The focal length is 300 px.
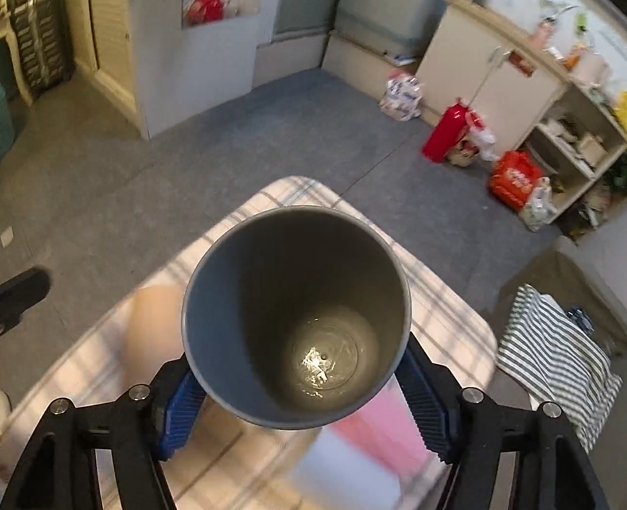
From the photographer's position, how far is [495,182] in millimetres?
1350

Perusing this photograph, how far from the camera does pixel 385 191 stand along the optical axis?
1.21 metres

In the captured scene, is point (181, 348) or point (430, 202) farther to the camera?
point (430, 202)

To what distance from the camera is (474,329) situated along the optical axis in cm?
35.8

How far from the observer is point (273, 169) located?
1.13 meters

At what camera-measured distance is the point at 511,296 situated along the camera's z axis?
0.77m

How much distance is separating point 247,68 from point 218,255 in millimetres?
1476

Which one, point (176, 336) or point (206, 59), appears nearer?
point (176, 336)

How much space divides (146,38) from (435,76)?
1448 mm

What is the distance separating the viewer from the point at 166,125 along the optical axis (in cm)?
110.9

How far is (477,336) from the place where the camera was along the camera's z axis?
1.159 ft

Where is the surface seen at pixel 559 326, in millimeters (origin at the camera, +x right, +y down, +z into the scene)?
(692, 201, 611)

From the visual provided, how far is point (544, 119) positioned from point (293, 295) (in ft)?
6.05

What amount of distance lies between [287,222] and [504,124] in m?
1.72

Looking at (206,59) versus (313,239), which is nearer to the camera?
(313,239)

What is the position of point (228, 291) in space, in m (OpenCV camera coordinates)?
(-0.032, 0.014, 0.108)

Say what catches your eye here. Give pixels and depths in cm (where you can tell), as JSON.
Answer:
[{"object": "plaid-covered table", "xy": [229, 502], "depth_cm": 20.6}, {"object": "grey cup", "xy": [298, 331], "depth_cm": 15.6}, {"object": "checked cloth", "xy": [559, 355]}]

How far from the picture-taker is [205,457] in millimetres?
225
